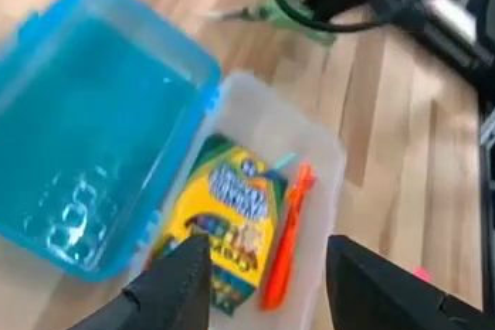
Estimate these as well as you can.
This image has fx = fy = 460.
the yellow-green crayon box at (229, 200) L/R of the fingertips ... left
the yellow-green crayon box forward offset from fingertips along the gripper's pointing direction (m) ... 0.204
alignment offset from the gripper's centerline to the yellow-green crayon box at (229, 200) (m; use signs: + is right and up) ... (-0.015, -0.070)
